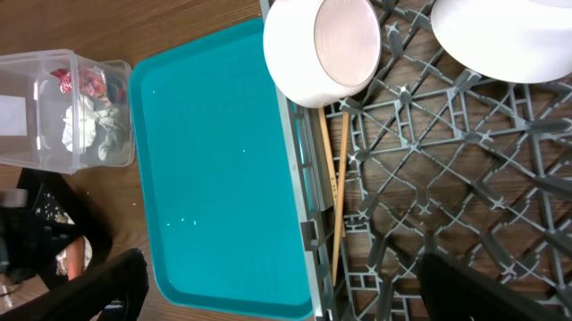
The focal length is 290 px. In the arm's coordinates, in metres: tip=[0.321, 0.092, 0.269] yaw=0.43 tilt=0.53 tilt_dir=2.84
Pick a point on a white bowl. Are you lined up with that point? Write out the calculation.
White bowl: at (323, 38)
Spot straight below the gripper: (375, 172)
Offset right in the picture ≈ -0.032 m
Offset up in the picture ≈ 0.122 m
Picture right, in the arm's axes = (cos(yaw), sin(yaw)) = (cos(0.43), sin(0.43)) = (0.909, 0.417)
Picture up, in the arm's axes = (-sin(yaw), cos(yaw)) = (-0.417, 0.909)
Move = offset right · picture right + offset up · picture up = -0.032 · (0.909, 0.417) + 0.122 · (-0.417, 0.909) = (-0.080, 0.098) m
Goal = tip + move = (0.321, 0.092) + (-0.080, 0.098) = (0.241, 0.190) m
Length of the move = √((-0.080)² + 0.098²) = 0.127 m
Lined up (within 0.02 m)? 0.127 ≥ 0.02, so no
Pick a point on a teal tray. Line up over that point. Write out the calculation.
Teal tray: at (225, 239)
Spot straight below the gripper: (375, 172)
Offset right in the picture ≈ -0.217 m
Offset up in the picture ≈ -0.117 m
Picture right, in the arm's axes = (cos(yaw), sin(yaw)) = (cos(0.43), sin(0.43)) = (0.909, 0.417)
Picture up, in the arm's axes = (-sin(yaw), cos(yaw)) = (-0.417, 0.909)
Move = offset right · picture right + offset up · picture up = -0.217 · (0.909, 0.417) + (-0.117) · (-0.417, 0.909) = (-0.148, -0.197) m
Goal = tip + move = (0.321, 0.092) + (-0.148, -0.197) = (0.173, -0.105) m
Length of the move = √((-0.148)² + (-0.197)²) = 0.246 m
Already lined up (within 0.02 m)? 0.246 ≥ 0.02, so no
